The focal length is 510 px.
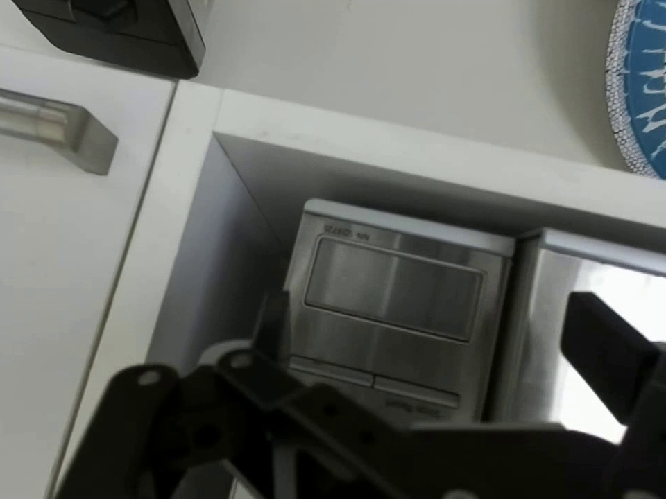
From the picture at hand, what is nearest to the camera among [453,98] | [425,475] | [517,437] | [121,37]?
[425,475]

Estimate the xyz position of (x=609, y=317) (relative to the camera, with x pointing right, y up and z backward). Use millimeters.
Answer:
(74, -18, -138)

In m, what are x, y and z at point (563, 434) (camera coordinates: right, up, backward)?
(0.042, -0.034, -0.094)

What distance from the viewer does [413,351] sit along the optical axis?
0.652ft

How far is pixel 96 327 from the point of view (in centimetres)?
19.2

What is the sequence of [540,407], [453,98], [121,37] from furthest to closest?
[453,98] → [121,37] → [540,407]

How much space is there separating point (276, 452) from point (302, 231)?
12.1 cm

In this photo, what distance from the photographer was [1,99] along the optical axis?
6.76 inches

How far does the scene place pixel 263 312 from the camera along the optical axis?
141 mm

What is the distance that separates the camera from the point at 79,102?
205 millimetres

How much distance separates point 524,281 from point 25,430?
0.197 meters

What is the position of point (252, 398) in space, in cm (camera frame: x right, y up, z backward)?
(-1.6, -3.0, -10.1)

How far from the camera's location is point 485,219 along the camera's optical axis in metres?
0.226

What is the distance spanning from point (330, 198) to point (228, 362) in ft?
0.476

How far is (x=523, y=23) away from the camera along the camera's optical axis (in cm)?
60.7

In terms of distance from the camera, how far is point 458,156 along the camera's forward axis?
0.655 ft

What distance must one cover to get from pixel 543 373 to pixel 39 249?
0.200m

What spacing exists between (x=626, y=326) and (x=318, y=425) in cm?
9.1

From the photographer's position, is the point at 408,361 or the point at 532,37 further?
the point at 532,37

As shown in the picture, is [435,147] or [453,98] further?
[453,98]

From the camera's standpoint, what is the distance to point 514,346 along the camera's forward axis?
0.652 ft

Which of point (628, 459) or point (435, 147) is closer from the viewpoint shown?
point (628, 459)

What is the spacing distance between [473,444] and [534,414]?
117 millimetres
